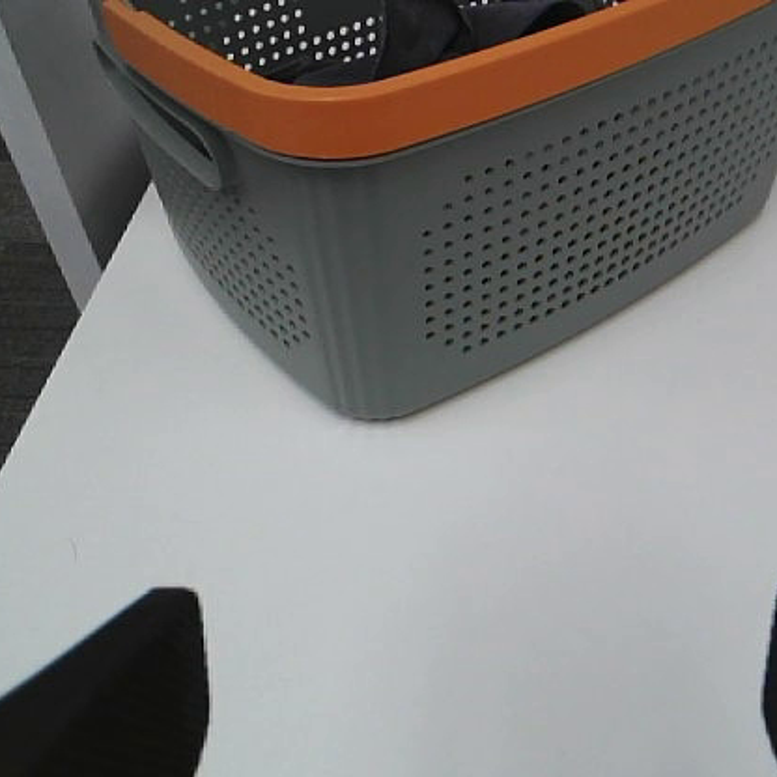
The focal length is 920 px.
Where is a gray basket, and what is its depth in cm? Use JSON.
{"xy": [619, 245], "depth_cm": 48.1}
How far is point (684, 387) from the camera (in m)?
0.497
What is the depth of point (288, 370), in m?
0.489
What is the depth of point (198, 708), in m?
0.117
